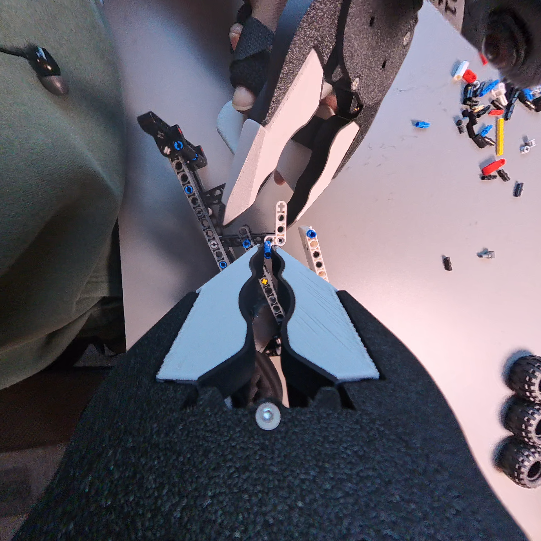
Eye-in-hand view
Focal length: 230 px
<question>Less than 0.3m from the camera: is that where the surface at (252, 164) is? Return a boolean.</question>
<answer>True</answer>
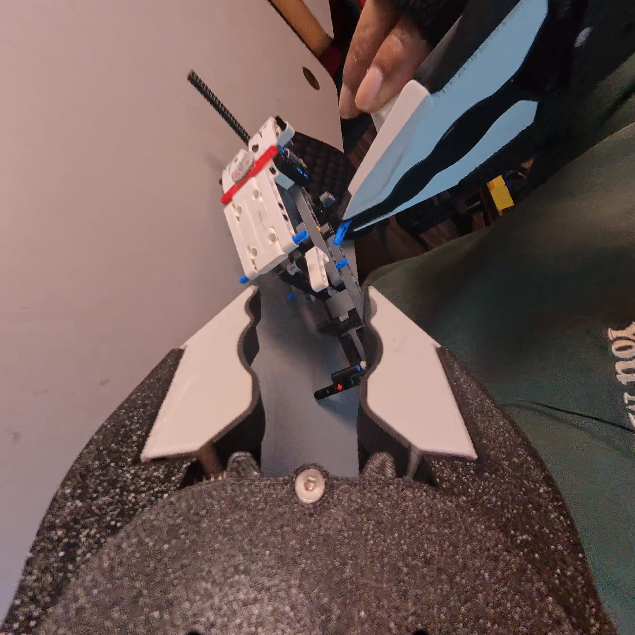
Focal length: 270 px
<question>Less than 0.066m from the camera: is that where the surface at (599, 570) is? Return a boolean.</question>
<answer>False</answer>
